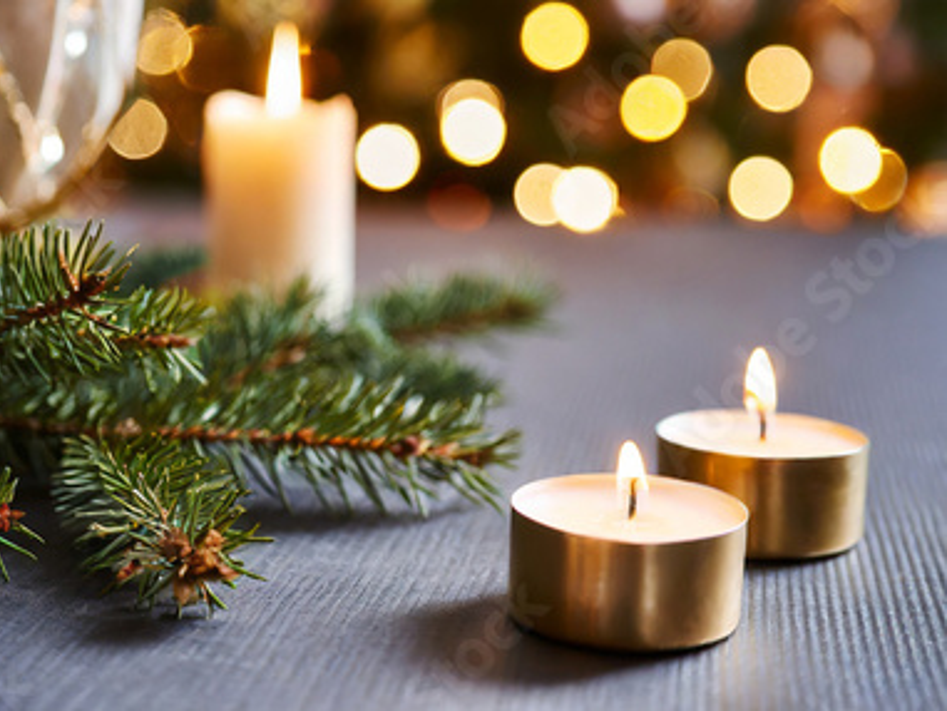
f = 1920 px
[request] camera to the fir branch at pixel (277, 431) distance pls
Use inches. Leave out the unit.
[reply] 14.7
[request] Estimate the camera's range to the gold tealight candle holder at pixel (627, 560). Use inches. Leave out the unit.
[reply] 12.2
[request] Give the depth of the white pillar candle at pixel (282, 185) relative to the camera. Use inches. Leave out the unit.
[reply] 20.4
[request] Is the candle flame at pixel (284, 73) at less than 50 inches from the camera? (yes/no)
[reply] Yes
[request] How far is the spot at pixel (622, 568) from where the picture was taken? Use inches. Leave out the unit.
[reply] 12.3
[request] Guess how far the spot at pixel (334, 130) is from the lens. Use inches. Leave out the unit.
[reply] 20.9
